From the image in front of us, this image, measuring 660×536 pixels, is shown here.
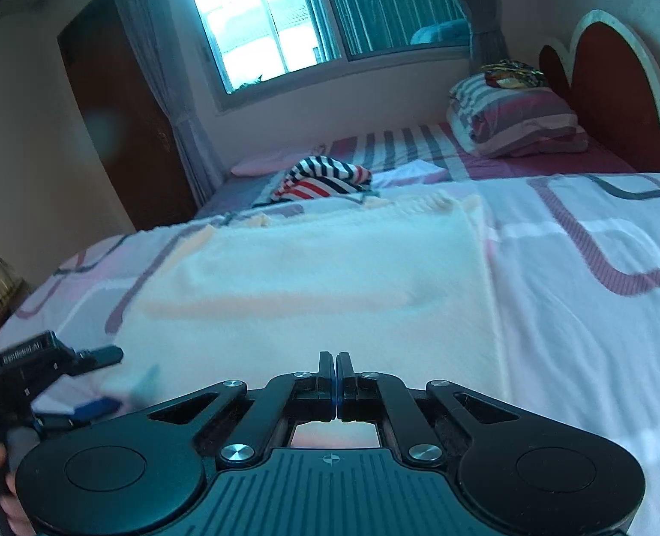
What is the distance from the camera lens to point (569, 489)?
0.034 m

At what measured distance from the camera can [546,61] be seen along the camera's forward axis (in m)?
1.109

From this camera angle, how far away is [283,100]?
1677 millimetres

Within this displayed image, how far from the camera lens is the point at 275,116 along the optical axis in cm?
173.9

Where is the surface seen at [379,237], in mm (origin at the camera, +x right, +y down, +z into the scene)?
(50, -31, 315)

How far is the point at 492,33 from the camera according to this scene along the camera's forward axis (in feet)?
3.902

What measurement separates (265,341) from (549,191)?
0.362m

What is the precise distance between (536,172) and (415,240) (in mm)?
906

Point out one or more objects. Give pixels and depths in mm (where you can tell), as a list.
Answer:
- red scalloped headboard (606, 73)
- bright window (288, 25)
- striped garment (323, 179): 863 mm
- cream garment (314, 295): 272 mm
- bed (589, 286): 193 mm

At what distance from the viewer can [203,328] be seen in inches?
10.80

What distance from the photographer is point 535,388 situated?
0.151 metres

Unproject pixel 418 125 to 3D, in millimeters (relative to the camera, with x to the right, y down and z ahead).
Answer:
(493, -803, 1621)

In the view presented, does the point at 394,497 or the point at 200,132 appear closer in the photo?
the point at 394,497

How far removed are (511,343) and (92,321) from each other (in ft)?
1.591

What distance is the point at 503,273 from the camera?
232 mm

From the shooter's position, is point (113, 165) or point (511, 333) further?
point (113, 165)

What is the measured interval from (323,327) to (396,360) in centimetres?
6.6
